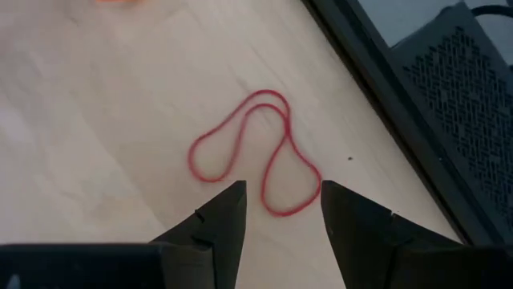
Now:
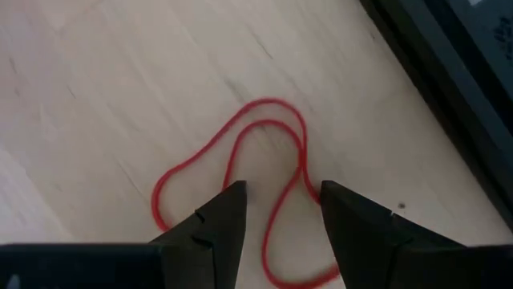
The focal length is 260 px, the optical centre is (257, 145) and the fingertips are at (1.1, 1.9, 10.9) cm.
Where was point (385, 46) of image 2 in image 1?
[330, 49]
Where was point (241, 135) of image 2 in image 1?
[247, 114]
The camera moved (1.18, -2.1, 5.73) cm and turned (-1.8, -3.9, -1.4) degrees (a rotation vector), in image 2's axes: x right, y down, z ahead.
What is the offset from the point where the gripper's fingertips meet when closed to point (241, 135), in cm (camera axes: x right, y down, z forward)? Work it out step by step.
Match in image 1: (247, 114)
Lens distortion: small
Corrected for the turn = (247, 114) rotated by (1.8, 3.9, 1.4) degrees = (266, 106)
Disparity in y = 106 - 135 = -29 px
Pixels from centre = 106 - 145 = -39 px
Depth = (focal length × move down - pixels from centre × move ahead) / disparity = (260 × (-2.1) - (-39) × 5.73) / (-29) = (-546 - (-223.47)) / (-29) = -322.53 / (-29) = 11.1 cm
Right of the camera = (x - centre x) × depth / focal length = (241 - 257) × 11.1 / 260 = -0.7 cm
Down from the camera = (y - centre y) × depth / focal length = (135 - 145) × 11.1 / 260 = -0.4 cm
From the fingertips = (right, down, depth) - fingertips = (-0.7, -0.4, 11.1) - (1.1, 1.9, 10.9) = (-1.8, -2.3, 0.2) cm
Would the fingertips close on that exact spot? no
